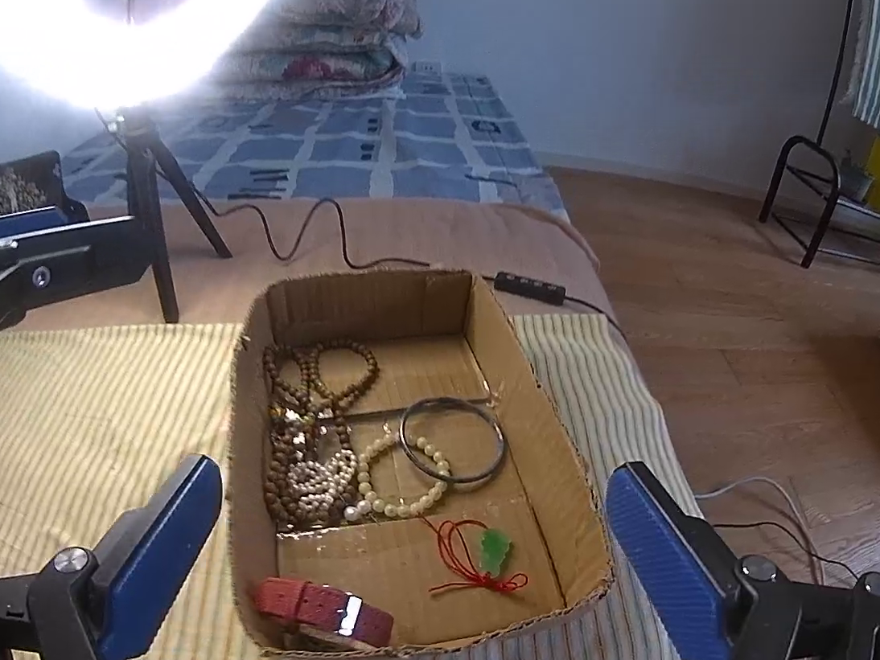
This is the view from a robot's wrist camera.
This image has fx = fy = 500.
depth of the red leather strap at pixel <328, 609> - 17.8 centimetres.
